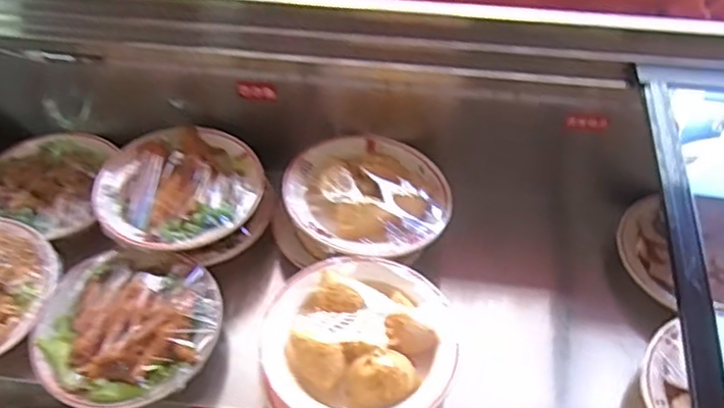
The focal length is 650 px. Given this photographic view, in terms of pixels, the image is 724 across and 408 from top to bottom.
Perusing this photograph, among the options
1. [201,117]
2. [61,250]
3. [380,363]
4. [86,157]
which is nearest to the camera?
[380,363]

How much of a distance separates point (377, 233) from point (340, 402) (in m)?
0.152

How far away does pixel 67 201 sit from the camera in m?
0.645

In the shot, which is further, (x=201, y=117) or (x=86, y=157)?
(x=201, y=117)

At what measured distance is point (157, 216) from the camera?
575 millimetres

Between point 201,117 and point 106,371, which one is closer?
point 106,371

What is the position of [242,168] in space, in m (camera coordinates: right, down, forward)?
(-0.116, -0.034, 0.628)

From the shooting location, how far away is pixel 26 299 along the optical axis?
561mm

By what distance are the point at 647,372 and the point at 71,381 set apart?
0.459 m

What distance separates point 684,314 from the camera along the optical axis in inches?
16.26

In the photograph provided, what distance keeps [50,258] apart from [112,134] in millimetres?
187

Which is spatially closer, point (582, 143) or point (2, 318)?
point (2, 318)

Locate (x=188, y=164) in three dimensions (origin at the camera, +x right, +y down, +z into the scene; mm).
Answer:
(-163, -37, 607)

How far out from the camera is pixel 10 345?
21.25 inches

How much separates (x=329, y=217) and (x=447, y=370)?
173mm

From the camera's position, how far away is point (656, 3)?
83.9cm

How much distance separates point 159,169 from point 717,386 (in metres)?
0.480

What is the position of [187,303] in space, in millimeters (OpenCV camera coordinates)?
(-147, 84, 547)

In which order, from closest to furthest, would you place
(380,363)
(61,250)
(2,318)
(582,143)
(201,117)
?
1. (380,363)
2. (2,318)
3. (61,250)
4. (201,117)
5. (582,143)

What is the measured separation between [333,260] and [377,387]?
0.121 m

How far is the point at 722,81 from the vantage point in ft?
1.785

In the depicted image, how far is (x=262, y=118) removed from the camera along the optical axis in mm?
787

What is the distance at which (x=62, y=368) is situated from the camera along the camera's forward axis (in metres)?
0.515
